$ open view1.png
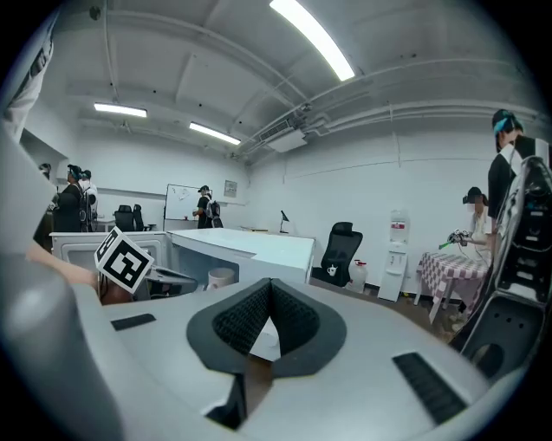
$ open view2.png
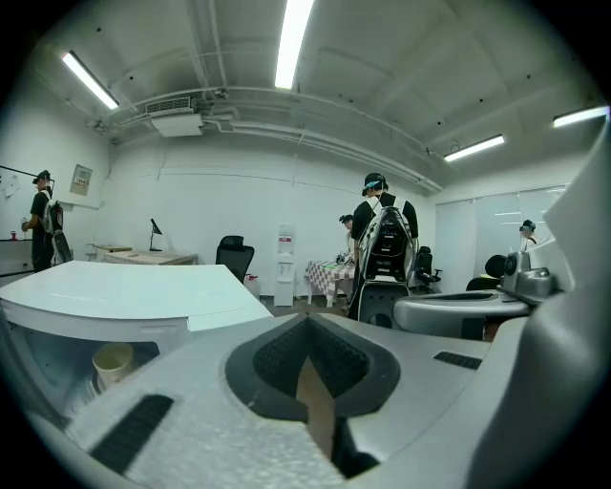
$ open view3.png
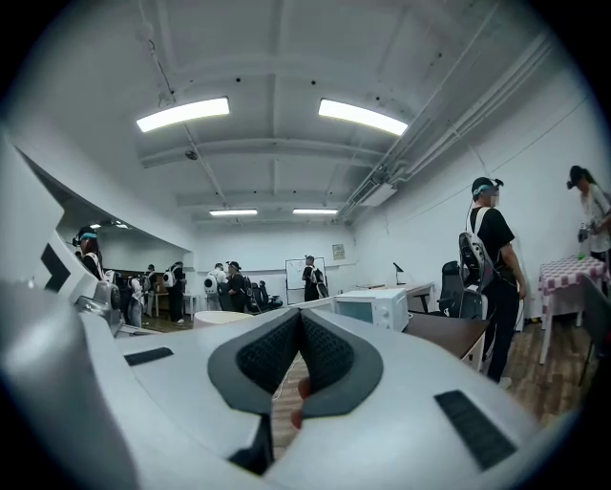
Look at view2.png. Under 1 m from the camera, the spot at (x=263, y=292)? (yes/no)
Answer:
no
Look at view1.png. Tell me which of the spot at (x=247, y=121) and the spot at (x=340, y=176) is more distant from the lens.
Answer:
the spot at (x=247, y=121)
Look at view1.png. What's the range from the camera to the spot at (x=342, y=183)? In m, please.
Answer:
2.35 m
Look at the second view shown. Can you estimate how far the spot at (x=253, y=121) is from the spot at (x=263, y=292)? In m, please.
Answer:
2.82 m
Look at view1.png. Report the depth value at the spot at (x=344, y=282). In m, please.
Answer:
1.30 m
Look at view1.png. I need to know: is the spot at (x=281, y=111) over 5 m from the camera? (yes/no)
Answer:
no
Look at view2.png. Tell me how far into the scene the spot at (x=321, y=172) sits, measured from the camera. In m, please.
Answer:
2.64 m
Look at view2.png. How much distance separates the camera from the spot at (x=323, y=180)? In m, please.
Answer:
2.66 m
